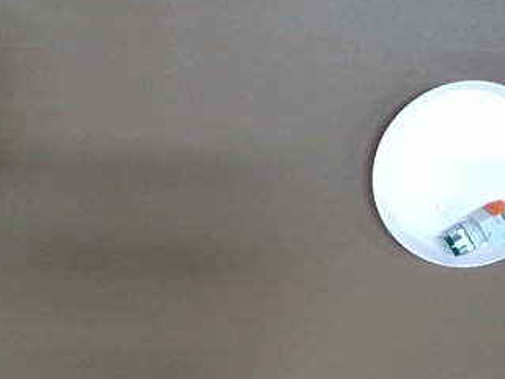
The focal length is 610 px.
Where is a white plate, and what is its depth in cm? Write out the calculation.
Pixel: (471, 143)
Edges: (468, 82), (468, 266)
Apparent size = 266 - 82 = 184 px
Physical size ≈ 18.2 cm
Depth = focal length * physical size / apparent size = 610 * 18.2 / 184 = 60.3 cm
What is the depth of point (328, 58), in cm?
59.6
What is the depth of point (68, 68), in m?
0.61
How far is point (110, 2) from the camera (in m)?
0.59
